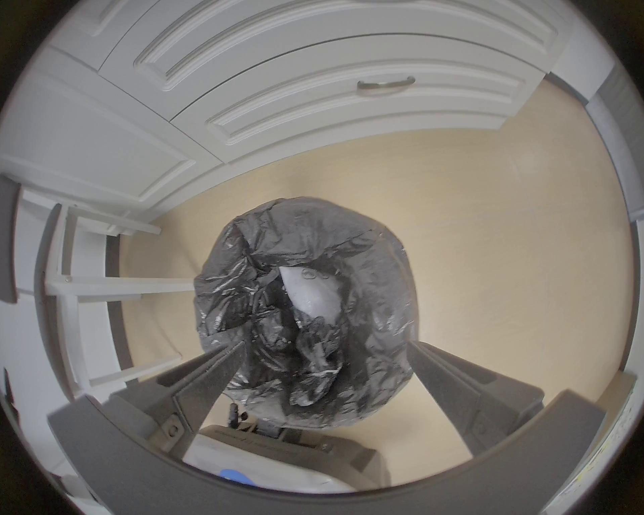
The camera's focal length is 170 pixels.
[INFO] distance from camera to pixel (470, 253): 32.0 centimetres
[INFO] pixel (478, 195) vs pixel (366, 276) nearer: Pixel (366, 276)
[INFO] pixel (365, 160) vs pixel (259, 391) depth delta: 23.2 centimetres
